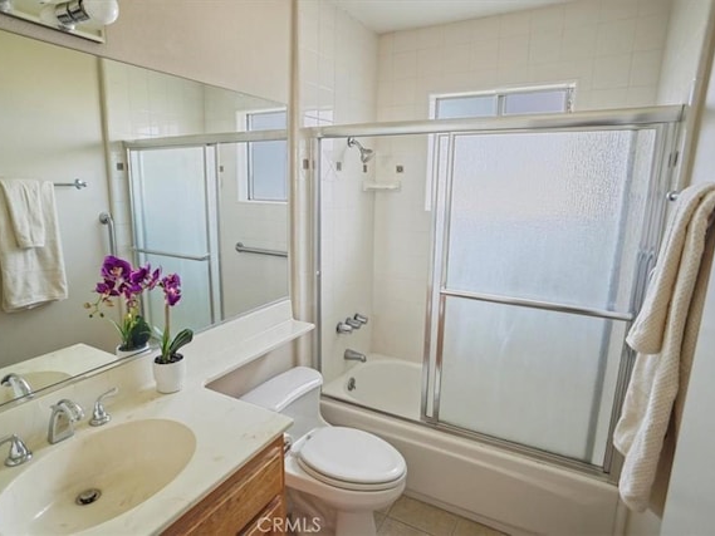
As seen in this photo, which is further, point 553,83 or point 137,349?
point 553,83

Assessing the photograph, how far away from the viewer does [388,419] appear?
2.21m

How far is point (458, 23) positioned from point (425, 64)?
0.30 m

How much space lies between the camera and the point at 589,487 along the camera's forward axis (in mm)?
1785

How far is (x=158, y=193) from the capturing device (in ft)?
4.86

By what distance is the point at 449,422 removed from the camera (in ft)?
7.08

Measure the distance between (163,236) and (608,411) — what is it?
1.98 metres

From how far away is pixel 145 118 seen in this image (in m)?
1.40

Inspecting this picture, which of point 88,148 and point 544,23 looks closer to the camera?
point 88,148

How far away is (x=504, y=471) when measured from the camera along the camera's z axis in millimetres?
1927

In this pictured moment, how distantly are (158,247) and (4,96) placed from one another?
0.61m

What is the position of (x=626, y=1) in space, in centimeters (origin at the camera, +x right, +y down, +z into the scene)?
(141, -140, 223)

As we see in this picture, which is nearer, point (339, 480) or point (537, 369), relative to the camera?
point (339, 480)

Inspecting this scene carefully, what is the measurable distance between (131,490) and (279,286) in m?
1.15

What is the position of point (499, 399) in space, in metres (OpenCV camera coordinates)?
(0.70, 0.66, 2.09)

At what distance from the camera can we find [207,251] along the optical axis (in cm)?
173

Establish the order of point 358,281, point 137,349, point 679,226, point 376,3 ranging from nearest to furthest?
point 679,226
point 137,349
point 376,3
point 358,281

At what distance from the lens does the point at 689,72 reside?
60.7 inches

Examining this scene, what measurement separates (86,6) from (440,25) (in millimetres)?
2216

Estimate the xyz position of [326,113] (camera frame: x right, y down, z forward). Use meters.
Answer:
(-0.18, -0.87, 2.33)

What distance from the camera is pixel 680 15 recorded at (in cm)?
187

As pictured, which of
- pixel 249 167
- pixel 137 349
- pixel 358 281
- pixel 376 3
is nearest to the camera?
pixel 137 349

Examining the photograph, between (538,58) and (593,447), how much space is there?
2.13 meters
